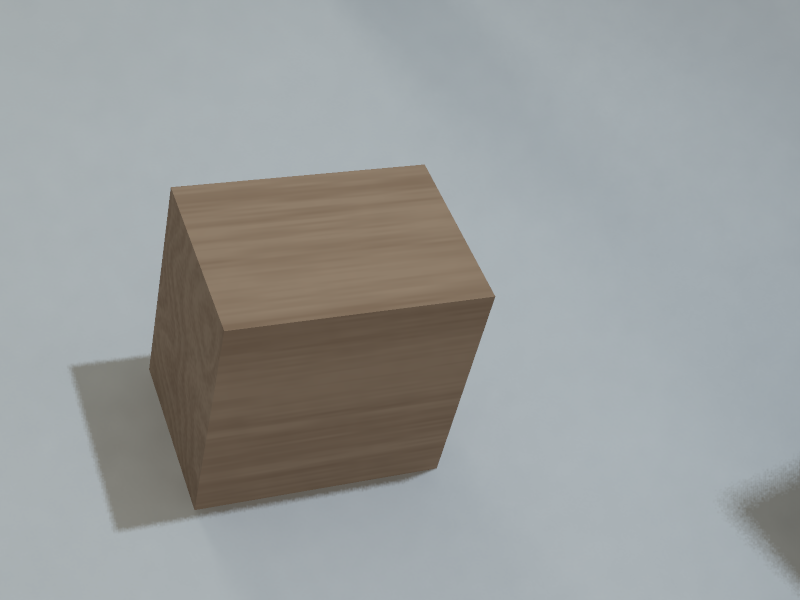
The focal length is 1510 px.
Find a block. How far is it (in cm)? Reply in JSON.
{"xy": [312, 330], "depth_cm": 33.5}
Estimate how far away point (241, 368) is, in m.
0.336
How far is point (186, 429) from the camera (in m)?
0.367
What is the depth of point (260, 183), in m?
0.361
